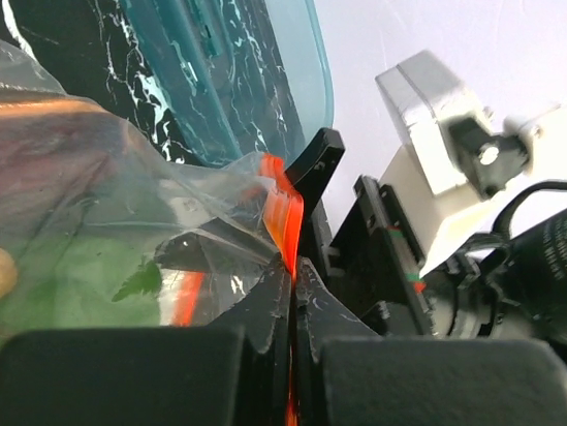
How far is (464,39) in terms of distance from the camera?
52.1cm

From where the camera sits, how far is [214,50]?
1.371 ft

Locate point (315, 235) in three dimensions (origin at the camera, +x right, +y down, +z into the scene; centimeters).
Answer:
(1.7, 1.2, 21.6)

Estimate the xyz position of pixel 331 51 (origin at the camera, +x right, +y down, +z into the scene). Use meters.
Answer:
(0.071, -0.240, 0.592)

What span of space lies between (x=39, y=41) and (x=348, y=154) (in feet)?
1.601

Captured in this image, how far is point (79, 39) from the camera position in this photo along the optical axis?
289 millimetres

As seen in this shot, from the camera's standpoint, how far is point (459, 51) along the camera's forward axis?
531mm

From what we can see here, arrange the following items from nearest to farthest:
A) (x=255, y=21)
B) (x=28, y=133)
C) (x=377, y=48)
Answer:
1. (x=28, y=133)
2. (x=255, y=21)
3. (x=377, y=48)

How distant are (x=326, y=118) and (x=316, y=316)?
1.432 ft

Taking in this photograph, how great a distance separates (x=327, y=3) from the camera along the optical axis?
1.835ft

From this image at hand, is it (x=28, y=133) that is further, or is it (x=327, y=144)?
(x=28, y=133)

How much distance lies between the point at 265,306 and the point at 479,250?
15.4 centimetres

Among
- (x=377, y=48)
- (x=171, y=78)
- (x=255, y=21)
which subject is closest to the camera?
(x=171, y=78)

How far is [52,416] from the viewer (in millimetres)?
31

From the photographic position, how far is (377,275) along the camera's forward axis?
0.156m

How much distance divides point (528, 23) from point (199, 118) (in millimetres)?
423

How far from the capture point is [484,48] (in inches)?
20.39

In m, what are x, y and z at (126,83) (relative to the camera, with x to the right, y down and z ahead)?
(-0.125, -0.103, 0.324)

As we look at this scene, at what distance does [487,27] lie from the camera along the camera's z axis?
19.83 inches

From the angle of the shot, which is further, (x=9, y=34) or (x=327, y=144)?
(x=9, y=34)

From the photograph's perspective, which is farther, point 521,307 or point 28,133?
point 28,133

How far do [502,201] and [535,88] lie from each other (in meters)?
0.487

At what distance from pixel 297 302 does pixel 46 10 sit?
28.2 centimetres
